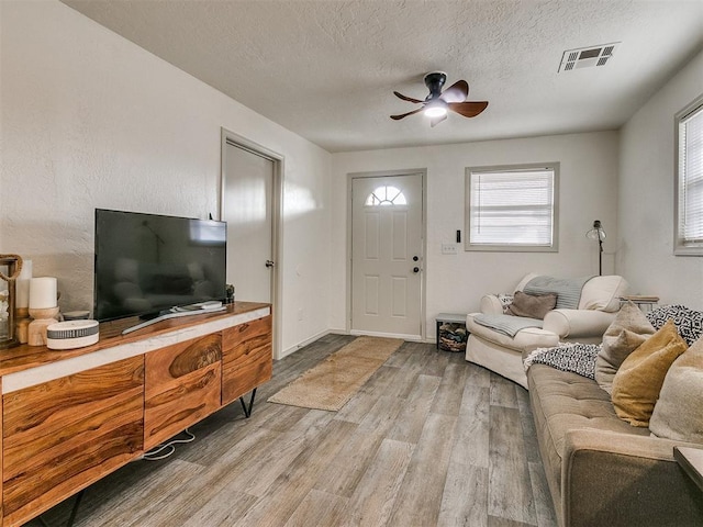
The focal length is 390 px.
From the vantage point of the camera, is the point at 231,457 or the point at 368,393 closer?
the point at 231,457

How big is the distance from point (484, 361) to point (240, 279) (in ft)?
8.14

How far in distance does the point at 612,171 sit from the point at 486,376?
2.68 meters

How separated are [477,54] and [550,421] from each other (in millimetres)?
2235

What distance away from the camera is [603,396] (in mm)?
1909

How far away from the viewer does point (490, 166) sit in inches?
183

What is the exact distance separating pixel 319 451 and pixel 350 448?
0.19 metres

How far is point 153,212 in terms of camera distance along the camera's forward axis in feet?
8.51

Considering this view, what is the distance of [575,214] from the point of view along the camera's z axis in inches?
172

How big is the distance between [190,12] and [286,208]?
7.30 ft

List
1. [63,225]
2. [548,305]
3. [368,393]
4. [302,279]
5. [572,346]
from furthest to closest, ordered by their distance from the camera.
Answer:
[302,279] → [548,305] → [368,393] → [572,346] → [63,225]

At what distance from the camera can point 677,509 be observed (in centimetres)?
105

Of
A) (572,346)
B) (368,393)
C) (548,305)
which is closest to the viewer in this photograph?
(572,346)

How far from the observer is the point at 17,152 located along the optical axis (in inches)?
73.2

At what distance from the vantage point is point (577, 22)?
86.3 inches

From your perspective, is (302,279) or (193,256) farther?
(302,279)

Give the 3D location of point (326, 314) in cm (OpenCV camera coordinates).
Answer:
(-34, 70, 532)

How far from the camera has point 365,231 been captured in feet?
17.1

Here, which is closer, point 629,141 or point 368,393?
point 368,393

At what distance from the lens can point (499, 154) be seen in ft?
15.1

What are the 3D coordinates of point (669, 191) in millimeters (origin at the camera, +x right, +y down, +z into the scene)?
(2408, -545, 2938)

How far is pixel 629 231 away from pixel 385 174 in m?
2.76

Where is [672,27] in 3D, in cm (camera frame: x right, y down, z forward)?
(184, -135, 222)
